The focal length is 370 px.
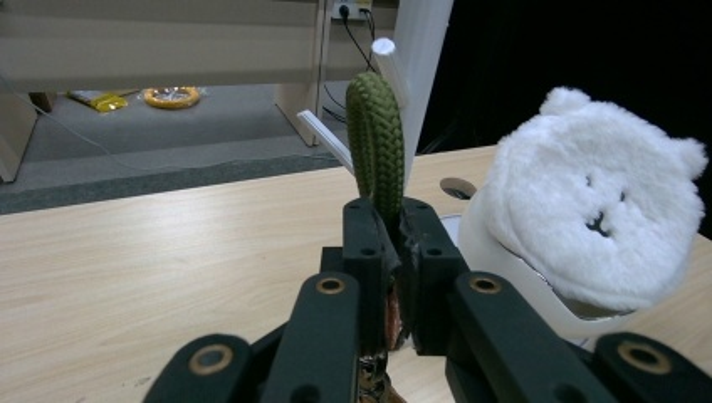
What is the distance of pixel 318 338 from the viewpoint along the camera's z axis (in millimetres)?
57

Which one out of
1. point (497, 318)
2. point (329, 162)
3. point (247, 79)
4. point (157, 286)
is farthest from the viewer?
point (329, 162)

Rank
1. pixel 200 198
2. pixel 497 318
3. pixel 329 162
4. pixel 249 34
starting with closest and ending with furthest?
pixel 497 318, pixel 200 198, pixel 249 34, pixel 329 162

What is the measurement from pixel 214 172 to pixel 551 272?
1.597 m

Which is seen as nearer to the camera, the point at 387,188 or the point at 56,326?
the point at 387,188

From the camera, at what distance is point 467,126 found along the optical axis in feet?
4.912

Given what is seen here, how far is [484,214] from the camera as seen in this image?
245 mm

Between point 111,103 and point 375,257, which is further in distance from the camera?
point 111,103

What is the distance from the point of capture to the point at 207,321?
0.877 feet

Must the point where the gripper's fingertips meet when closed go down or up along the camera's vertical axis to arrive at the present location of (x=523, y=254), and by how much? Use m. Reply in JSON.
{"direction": "down", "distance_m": 0.026}

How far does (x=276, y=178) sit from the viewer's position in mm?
428

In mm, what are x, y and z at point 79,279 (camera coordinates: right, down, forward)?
(-214, 60, 280)

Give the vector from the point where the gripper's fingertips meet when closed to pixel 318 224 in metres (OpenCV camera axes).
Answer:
(-0.048, 0.015, 0.260)

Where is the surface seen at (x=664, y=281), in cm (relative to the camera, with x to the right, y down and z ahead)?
(19.8, 5.1, 23.3)

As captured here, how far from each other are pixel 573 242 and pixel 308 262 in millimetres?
208

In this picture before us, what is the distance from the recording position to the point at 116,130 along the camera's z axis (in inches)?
69.83

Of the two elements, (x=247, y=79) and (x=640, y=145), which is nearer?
(x=640, y=145)

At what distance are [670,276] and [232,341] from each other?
0.286 m

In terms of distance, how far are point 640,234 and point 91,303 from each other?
387mm

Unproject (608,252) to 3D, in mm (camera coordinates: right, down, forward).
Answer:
(161, 33, 231)

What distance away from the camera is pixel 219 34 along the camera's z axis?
141.4cm

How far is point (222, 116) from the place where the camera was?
2.053m

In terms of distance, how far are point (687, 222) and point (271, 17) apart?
1.559 m

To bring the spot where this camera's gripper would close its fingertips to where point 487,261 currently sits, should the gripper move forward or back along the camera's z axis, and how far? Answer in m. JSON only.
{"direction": "forward", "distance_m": 0.136}

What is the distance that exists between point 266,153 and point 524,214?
5.561 feet

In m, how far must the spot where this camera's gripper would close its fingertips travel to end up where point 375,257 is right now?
0.036

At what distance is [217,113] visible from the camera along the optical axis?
208.1cm
